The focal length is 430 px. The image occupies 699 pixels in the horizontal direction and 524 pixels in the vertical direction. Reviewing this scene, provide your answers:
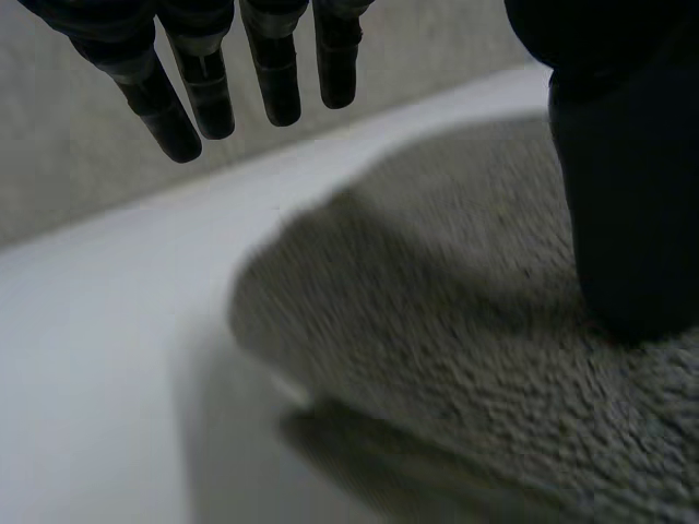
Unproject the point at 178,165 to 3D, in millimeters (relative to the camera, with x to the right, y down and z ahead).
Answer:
(-258, -150, 640)

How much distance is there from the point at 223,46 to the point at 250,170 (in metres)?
0.18

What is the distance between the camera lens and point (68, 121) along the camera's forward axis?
56.4cm

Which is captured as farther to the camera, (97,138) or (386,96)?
(386,96)

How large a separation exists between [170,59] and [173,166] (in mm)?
147

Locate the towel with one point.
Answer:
(459, 349)

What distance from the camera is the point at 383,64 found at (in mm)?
746

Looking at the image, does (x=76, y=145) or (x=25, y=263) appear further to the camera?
(x=76, y=145)

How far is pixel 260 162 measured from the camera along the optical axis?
0.66 metres

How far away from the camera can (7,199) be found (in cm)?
55.9

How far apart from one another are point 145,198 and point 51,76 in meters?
0.18

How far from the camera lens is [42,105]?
0.55m

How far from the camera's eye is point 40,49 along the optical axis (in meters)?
0.53

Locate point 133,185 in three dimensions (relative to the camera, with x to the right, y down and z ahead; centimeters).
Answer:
(-31.6, -11.8, 62.2)

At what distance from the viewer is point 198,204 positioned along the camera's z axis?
0.55 metres

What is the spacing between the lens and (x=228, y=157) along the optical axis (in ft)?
2.21

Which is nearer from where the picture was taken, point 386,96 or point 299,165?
point 299,165

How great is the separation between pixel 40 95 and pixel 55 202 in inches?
5.42
